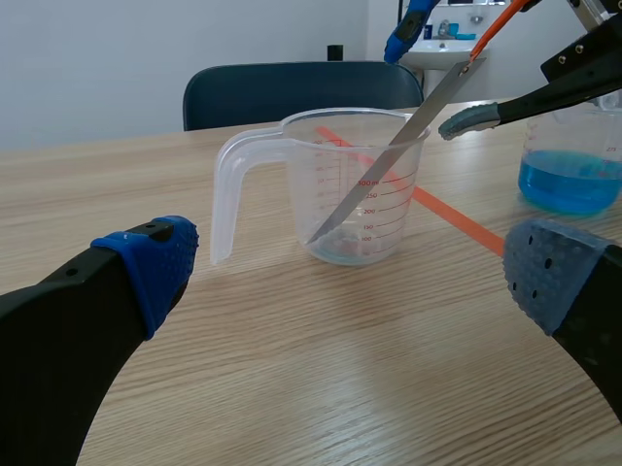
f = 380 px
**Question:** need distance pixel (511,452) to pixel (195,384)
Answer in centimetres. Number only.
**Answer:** 13.5

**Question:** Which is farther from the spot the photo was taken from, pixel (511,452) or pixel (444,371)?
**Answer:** pixel (444,371)

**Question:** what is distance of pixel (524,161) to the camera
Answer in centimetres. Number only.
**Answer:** 33.3

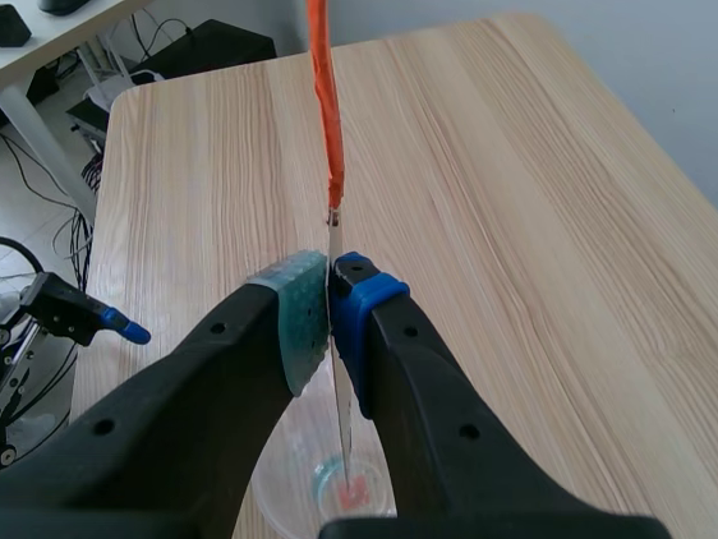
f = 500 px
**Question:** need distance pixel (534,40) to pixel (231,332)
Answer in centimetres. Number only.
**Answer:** 69.8

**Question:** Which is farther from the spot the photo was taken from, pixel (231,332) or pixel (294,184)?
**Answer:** pixel (294,184)

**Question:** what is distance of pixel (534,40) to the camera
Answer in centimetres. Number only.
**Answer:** 65.3

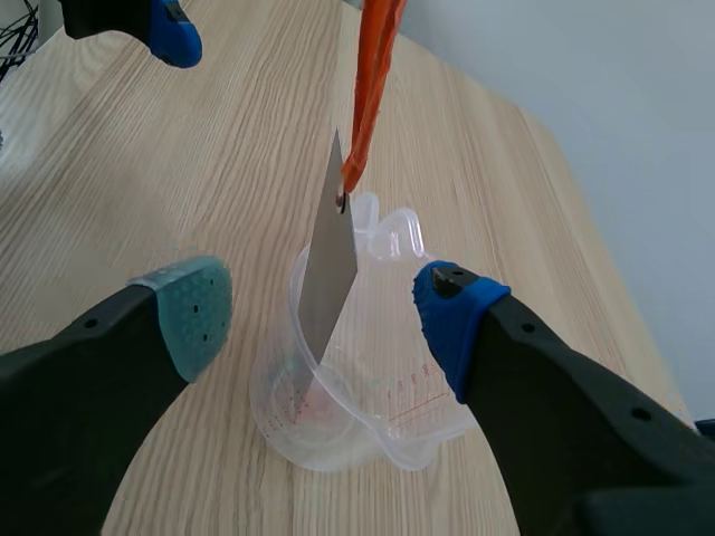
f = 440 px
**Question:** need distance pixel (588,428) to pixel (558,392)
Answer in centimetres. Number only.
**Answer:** 0.9

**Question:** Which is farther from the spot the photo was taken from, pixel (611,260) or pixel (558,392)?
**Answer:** pixel (611,260)

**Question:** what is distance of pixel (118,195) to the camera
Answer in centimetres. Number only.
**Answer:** 24.3

